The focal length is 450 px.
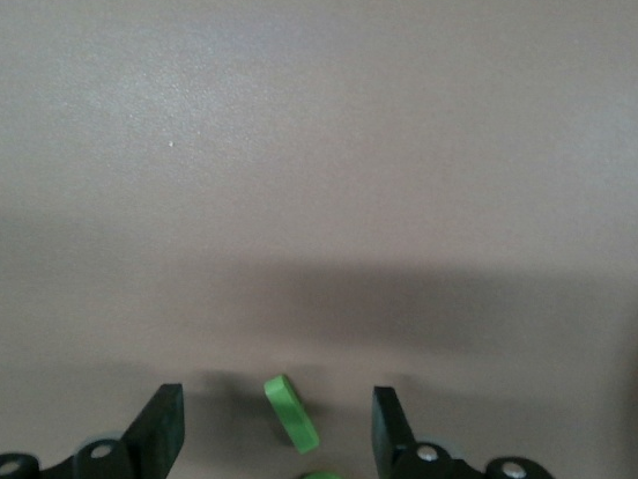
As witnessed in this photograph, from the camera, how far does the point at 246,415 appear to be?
0.597 ft

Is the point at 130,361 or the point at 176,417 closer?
the point at 176,417

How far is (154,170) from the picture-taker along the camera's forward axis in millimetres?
173

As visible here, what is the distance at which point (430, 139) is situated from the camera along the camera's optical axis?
6.83 inches

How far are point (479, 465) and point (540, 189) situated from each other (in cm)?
11.6

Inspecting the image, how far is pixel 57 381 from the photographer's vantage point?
0.590 ft

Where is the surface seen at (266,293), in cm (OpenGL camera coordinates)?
(-2.1, -2.1, -17.8)

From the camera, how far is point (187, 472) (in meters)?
0.184

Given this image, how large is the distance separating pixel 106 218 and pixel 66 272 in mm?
28

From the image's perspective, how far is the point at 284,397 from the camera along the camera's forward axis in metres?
0.174

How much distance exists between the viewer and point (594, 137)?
6.85 inches

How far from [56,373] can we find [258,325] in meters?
0.086

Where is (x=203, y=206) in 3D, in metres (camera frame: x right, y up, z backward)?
(-0.045, 0.013, -0.175)

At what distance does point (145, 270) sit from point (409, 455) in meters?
0.120

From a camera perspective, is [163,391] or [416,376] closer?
[163,391]

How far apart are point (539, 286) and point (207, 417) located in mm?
144

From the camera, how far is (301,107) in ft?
0.565

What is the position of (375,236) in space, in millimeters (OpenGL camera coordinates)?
(22, 1, -176)

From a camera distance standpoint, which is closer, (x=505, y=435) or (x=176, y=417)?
(x=176, y=417)

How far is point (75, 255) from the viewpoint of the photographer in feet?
0.577

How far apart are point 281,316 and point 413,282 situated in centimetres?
5.4
